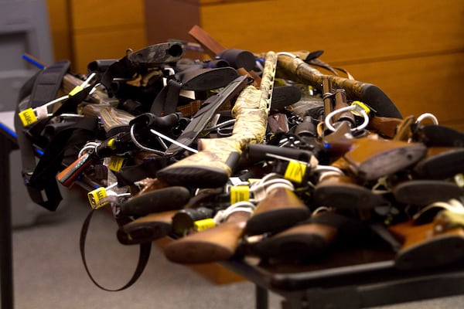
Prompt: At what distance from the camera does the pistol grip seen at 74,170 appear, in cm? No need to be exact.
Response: approximately 273 cm

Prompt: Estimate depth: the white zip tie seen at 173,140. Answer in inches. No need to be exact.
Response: approximately 100 in

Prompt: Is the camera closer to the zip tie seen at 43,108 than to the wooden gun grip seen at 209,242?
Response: no

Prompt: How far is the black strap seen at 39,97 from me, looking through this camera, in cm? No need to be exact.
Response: approximately 326 cm

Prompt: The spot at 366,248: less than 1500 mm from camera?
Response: no

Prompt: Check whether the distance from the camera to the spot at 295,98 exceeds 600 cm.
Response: no

